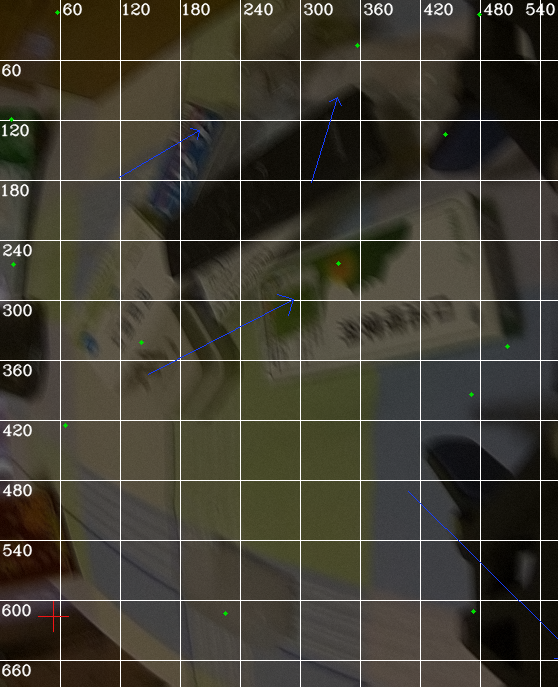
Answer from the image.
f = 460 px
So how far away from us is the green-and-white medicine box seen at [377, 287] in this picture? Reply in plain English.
Roughly 17.6 cm.
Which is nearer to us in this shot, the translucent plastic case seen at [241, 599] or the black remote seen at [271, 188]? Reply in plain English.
The black remote, I think.
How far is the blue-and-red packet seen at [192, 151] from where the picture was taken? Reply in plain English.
Roughly 26.3 cm from the viewpoint.
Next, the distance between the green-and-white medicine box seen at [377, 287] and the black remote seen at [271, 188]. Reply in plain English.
Just about 6.9 cm.
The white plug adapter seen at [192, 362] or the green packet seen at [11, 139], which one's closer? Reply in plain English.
Should be the white plug adapter.
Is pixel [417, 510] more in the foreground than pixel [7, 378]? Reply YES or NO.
YES
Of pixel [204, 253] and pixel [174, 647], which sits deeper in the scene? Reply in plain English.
Pixel [174, 647] is more distant.
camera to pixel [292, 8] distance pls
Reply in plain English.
Maybe 19.2 cm.
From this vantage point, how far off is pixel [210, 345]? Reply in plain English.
Maybe 27.1 cm.
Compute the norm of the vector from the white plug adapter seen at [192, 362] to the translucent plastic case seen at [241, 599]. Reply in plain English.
Approximately 14.5 cm.
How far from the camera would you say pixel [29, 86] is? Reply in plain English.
That's 62.7 cm.
